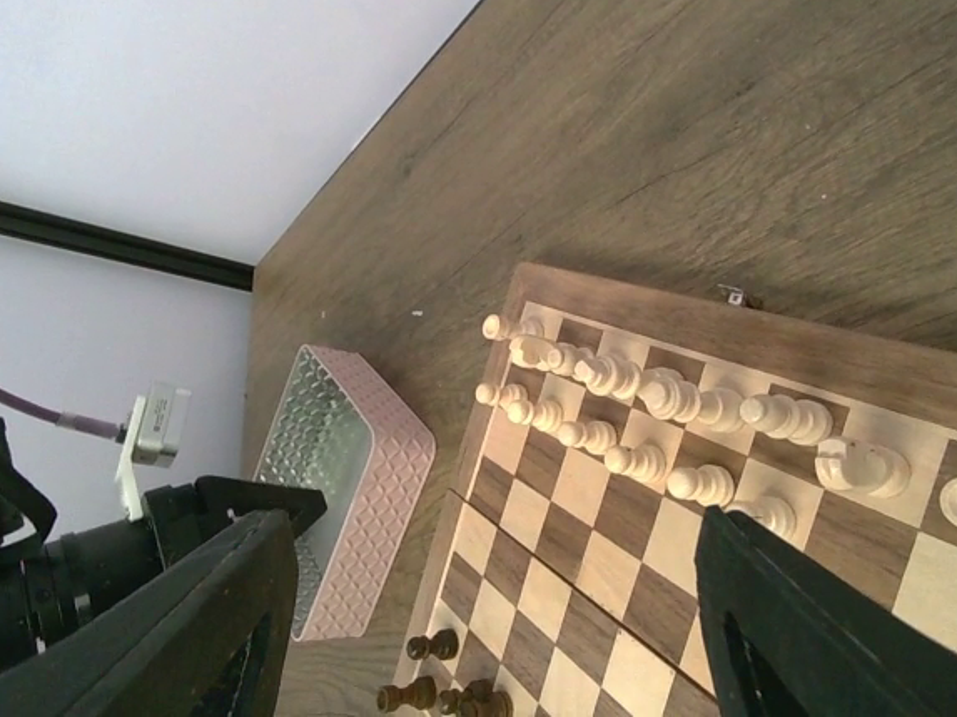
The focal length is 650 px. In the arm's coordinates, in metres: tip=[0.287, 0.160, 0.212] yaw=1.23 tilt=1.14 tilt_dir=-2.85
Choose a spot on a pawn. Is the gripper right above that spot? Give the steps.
Pawn: pixel (708, 483)
Going straight down, the gripper lands at: (950, 566)
Error right in the picture: about -0.069 m
Error up in the picture: about 0.030 m
Picture right, in the arm's axes = (cos(yaw), sin(yaw)) = (cos(1.23), sin(1.23)) = (0.334, 0.942)
Picture up, in the arm's axes = (-sin(yaw), cos(yaw)) = (-0.942, 0.334)
Move = error right * picture right + error up * picture up = -0.069 * (0.334, 0.942) + 0.030 * (-0.942, 0.334) = (-0.051, -0.055) m
Target = tip + move = (0.287, 0.160) + (-0.051, -0.055) = (0.236, 0.105) m
Length of the move = sqrt((-0.051)^2 + (-0.055)^2) = 0.075 m
Lined up (within 0.02 m)? 0.075 >= 0.02, so no
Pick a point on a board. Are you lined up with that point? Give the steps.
Board: pixel (608, 533)
Going straight down, the gripper lands at: (950, 566)
Error right in the picture: about -0.132 m
Error up in the picture: about 0.015 m
Picture right, in the arm's axes = (cos(yaw), sin(yaw)) = (cos(1.23), sin(1.23)) = (0.334, 0.942)
Picture up, in the arm's axes = (-sin(yaw), cos(yaw)) = (-0.942, 0.334)
Move = error right * picture right + error up * picture up = -0.132 * (0.334, 0.942) + 0.015 * (-0.942, 0.334) = (-0.058, -0.119) m
Target = tip + move = (0.287, 0.160) + (-0.058, -0.119) = (0.229, 0.041) m
Length of the move = sqrt((-0.058)^2 + (-0.119)^2) = 0.132 m
Lined up (within 0.02 m)? 0.132 >= 0.02, so no
